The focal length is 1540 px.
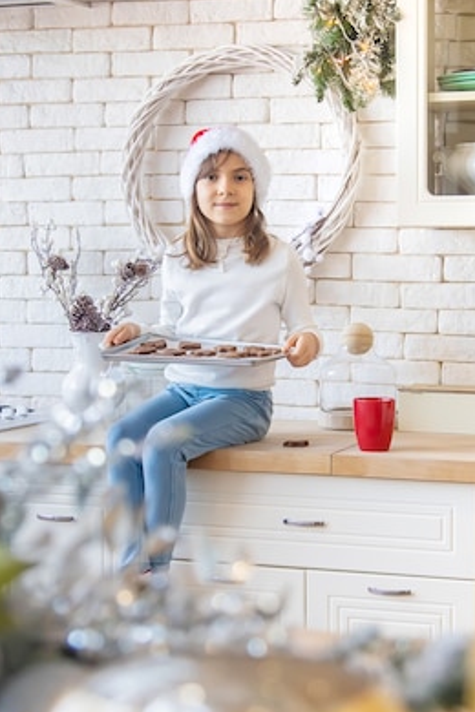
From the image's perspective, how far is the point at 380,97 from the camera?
369 cm

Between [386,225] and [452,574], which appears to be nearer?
[452,574]

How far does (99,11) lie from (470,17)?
1.09 m

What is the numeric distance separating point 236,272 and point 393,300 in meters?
0.41

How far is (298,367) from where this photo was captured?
3.53 m

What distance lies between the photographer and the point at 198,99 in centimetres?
388

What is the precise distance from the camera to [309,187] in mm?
3784

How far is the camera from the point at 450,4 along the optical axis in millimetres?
3351

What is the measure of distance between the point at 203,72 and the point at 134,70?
22 cm

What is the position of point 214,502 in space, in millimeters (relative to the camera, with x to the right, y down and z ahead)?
(-48, 312, 3288)

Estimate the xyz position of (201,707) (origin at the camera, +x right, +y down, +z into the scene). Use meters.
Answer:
(-0.02, 0.17, 0.74)

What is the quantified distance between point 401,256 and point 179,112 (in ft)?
2.25

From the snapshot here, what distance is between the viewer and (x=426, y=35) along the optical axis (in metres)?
3.35

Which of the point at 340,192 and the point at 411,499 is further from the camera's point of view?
the point at 340,192

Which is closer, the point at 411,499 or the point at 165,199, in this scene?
the point at 411,499

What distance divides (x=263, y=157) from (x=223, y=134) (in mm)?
117

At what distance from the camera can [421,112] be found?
3.36m

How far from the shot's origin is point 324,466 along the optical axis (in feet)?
10.4

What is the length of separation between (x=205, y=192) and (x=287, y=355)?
49cm

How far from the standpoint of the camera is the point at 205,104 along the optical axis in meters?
3.87

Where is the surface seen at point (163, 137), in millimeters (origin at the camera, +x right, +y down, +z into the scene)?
(-189, -557, 3921)
